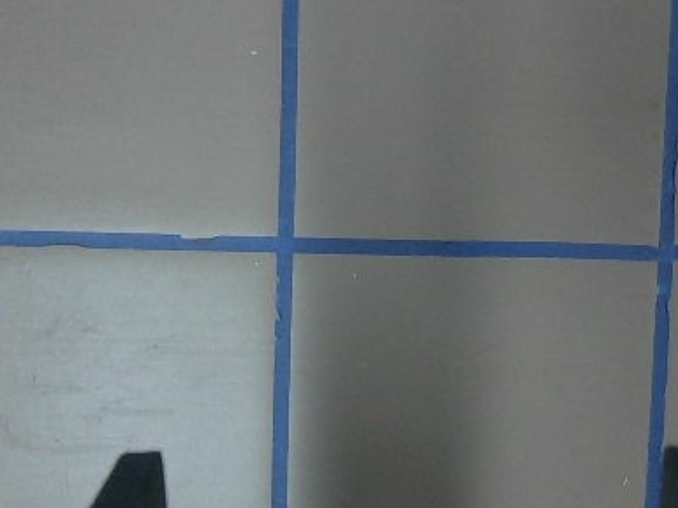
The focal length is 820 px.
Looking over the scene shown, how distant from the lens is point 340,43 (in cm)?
50.1

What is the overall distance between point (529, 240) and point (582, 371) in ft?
0.293

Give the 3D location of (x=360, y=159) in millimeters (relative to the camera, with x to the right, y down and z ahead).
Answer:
(13, -58, 504)

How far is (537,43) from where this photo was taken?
0.505 metres

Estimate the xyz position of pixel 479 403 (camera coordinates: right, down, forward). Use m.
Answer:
(0.088, 0.093, 0.514)

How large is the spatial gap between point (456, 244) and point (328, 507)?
18.3 cm

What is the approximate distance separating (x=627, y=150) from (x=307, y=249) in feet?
0.683

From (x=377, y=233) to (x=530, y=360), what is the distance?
0.125 metres

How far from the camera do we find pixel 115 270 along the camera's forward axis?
0.502 metres

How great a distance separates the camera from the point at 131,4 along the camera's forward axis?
1.622ft

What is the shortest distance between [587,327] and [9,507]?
37.5 cm

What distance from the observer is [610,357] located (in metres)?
0.516

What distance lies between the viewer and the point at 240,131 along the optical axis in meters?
0.501

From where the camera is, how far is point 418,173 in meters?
0.506

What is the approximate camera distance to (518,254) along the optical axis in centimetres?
51.1

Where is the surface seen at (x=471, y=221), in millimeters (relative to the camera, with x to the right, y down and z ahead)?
(82, -20, 509)

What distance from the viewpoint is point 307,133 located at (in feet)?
1.648

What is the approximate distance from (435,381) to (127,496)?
40.0cm
